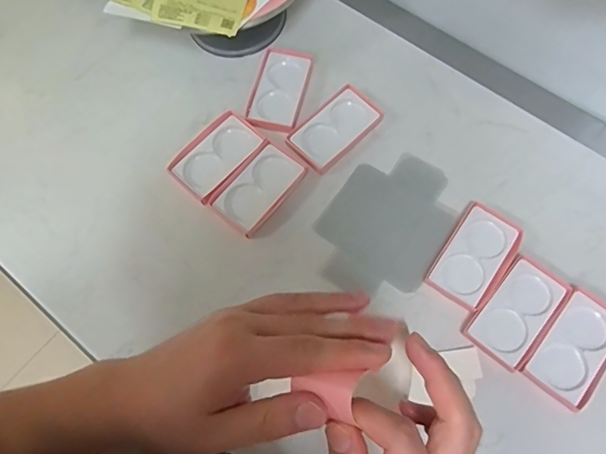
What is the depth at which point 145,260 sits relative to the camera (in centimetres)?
71.4

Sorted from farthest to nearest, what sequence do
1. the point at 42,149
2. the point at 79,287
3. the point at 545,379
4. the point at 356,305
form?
the point at 42,149
the point at 79,287
the point at 545,379
the point at 356,305

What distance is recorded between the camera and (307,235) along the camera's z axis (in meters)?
0.711

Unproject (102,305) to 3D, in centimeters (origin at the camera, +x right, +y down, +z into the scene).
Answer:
(-28.4, 11.1, 68.2)

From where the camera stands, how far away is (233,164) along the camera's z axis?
2.414ft

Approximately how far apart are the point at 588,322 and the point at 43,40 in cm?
100.7

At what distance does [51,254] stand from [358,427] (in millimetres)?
629

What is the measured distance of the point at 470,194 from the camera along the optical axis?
0.713 meters

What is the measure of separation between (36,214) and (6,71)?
0.293 metres

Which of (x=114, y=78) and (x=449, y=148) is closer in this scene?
(x=449, y=148)

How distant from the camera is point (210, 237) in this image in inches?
27.98

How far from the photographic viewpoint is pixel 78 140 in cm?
81.2

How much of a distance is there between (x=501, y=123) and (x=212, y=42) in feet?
1.655

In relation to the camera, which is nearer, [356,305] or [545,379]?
[356,305]

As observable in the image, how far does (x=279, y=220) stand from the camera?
2.341 ft

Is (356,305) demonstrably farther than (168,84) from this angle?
No

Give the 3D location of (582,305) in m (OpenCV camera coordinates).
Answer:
(0.381, 0.106, 0.624)

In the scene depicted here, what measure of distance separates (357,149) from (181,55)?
364mm

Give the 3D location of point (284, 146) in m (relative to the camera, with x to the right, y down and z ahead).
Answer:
(-0.029, -0.128, 0.744)

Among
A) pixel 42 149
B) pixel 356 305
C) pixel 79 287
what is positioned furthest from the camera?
pixel 42 149

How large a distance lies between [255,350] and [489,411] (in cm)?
47.0

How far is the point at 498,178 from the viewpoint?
28.26 inches

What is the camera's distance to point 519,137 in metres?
0.737
